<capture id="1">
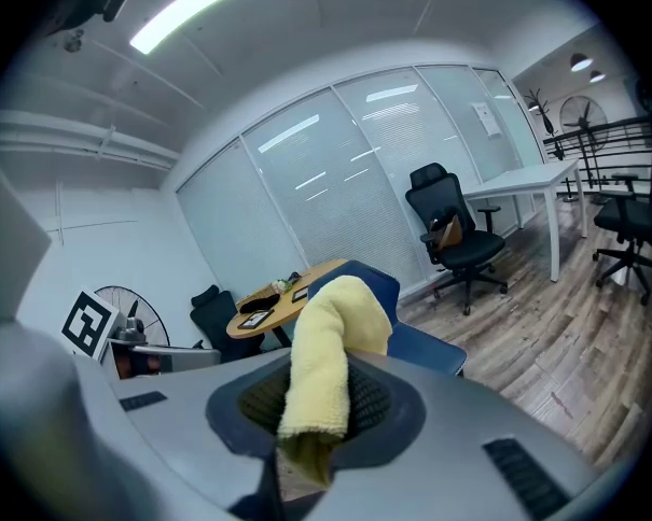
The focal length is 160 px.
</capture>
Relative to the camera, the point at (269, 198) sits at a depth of one hundred forty-nine centimetres.
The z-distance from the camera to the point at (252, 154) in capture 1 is one hundred forty centimetres.
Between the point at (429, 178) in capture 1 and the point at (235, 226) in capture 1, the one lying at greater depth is the point at (235, 226) in capture 1.
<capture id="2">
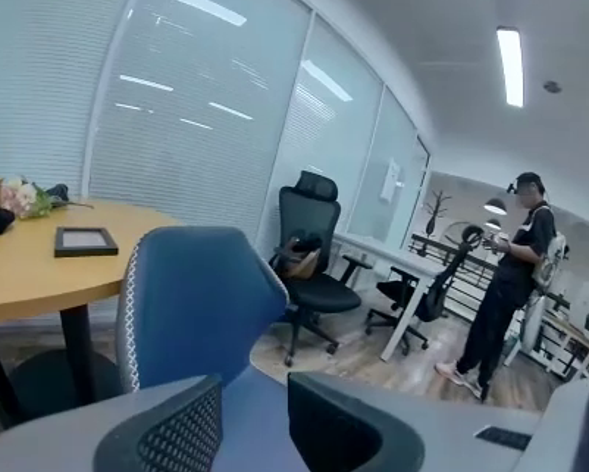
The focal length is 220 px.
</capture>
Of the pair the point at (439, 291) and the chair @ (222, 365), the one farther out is the point at (439, 291).
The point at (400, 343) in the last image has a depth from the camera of one hundred eighty-three centimetres.
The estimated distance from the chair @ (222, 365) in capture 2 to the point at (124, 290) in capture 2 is thirty centimetres.
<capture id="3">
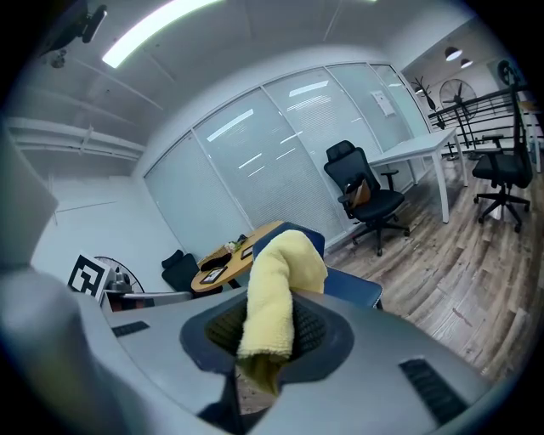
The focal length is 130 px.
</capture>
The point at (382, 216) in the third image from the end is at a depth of one hundred forty-eight centimetres.
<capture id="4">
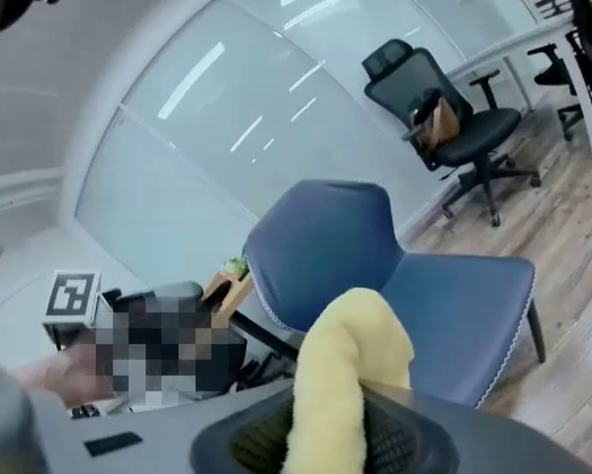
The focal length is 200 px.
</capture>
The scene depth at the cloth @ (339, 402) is six centimetres.
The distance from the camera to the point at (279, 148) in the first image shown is one hundred thirty-eight centimetres.
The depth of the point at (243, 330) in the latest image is one hundred one centimetres.
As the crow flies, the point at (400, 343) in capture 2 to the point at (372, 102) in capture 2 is two hundred twenty-seven centimetres.
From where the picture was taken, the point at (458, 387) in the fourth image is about nineteen centimetres away.
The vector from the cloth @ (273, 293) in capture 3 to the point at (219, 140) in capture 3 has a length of one hundred eighty centimetres.
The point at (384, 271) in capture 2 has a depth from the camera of three hundred fifty-nine centimetres.
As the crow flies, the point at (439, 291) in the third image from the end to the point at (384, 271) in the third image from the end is one hundred ninety-six centimetres.
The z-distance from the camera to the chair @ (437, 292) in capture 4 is thirty-eight centimetres.
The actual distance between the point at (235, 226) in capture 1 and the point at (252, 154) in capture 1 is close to seventy-seven centimetres.
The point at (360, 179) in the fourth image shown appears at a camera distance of one hundred thirty-four centimetres.
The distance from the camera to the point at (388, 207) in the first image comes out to one hundred forty-six centimetres.
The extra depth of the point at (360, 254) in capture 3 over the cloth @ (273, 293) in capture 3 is one hundred ten centimetres.
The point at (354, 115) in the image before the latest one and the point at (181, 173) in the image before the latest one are two hundred fifty-one centimetres apart.
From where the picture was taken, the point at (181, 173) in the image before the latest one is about one hundred forty-four centimetres away.
